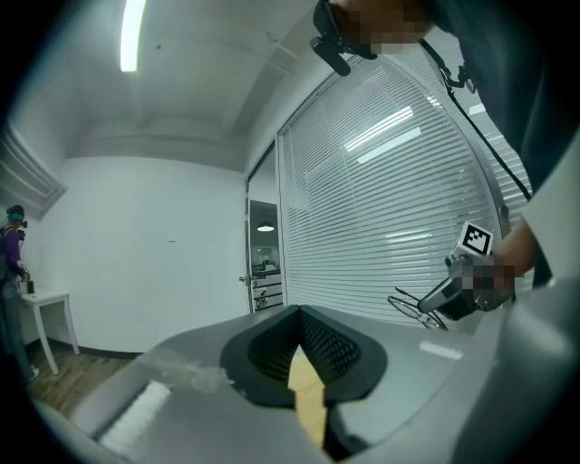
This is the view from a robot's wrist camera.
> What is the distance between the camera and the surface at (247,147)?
about 206.3 cm
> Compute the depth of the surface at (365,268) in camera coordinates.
about 51.8 cm
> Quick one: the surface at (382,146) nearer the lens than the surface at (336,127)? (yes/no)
yes
